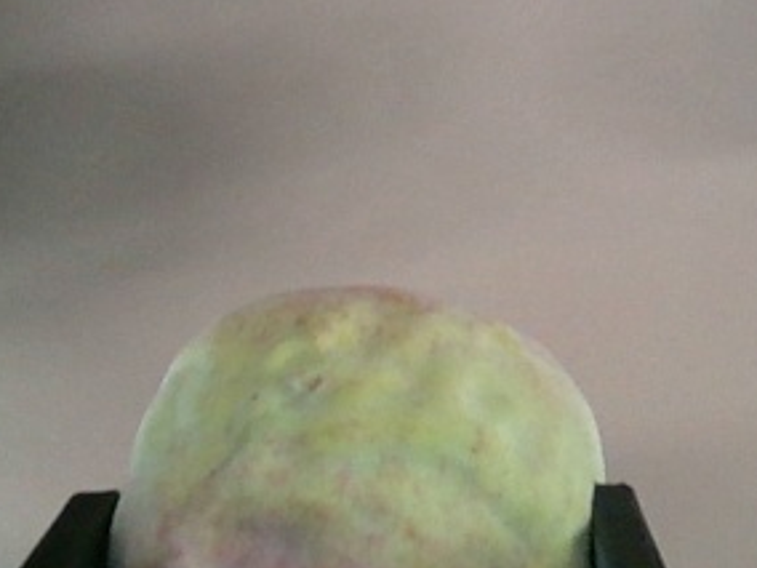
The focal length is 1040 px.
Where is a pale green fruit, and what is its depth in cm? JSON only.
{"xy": [350, 542], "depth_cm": 12.3}
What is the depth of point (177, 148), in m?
0.318
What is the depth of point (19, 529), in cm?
43.4
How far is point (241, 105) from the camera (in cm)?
30.9
